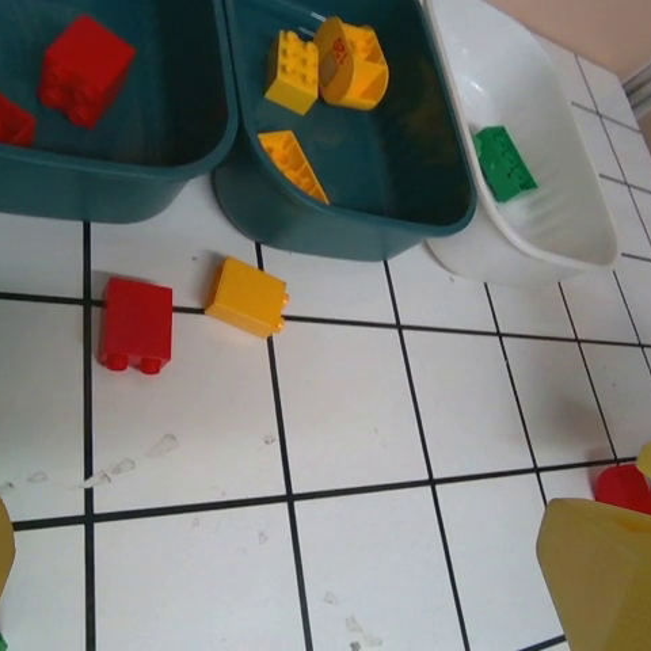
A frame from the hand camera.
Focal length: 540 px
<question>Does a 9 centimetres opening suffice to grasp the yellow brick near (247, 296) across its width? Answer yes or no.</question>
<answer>yes</answer>
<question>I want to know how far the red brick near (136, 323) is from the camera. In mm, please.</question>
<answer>252 millimetres</answer>
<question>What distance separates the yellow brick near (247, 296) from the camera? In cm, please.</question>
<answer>29 centimetres</answer>
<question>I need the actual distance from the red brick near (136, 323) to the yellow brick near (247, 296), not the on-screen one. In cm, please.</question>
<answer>6 centimetres</answer>
